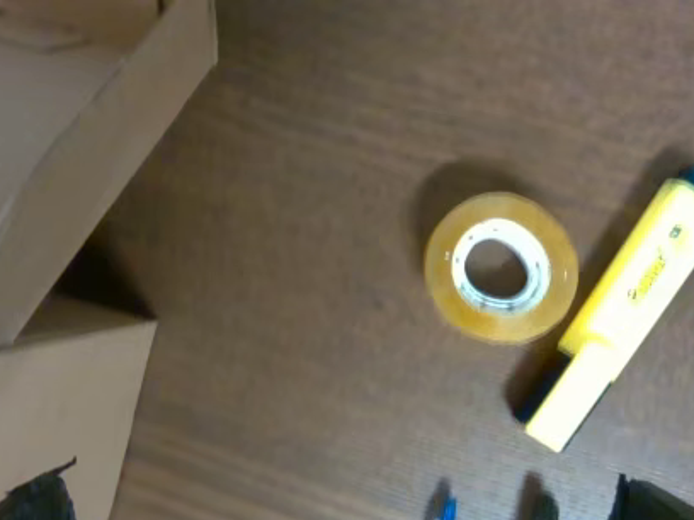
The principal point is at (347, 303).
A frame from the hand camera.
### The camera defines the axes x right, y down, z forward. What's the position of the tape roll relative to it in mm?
[57, -32, 205]

